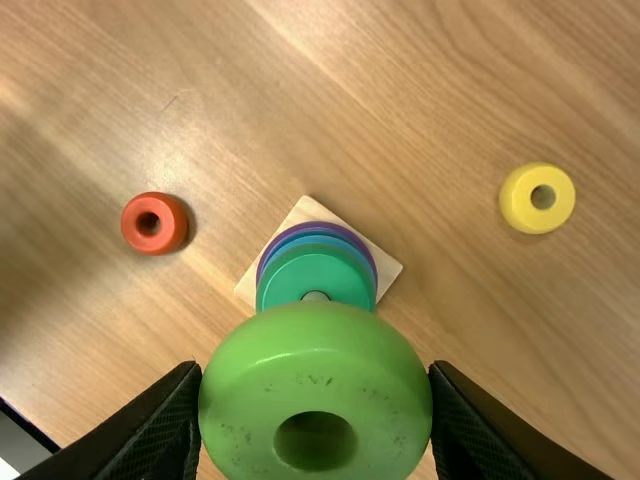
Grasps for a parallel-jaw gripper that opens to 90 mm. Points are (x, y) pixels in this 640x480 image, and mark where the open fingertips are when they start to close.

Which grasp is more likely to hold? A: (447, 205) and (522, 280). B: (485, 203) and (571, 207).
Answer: B

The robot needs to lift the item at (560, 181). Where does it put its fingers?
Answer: [[528, 148], [529, 246]]

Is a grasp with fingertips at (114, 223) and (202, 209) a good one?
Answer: Yes

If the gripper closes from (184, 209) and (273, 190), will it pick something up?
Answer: No

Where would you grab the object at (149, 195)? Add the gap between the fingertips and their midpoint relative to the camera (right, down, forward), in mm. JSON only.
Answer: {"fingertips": [[155, 178], [165, 267]], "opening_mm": 64, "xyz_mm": [-109, -13, 274]}

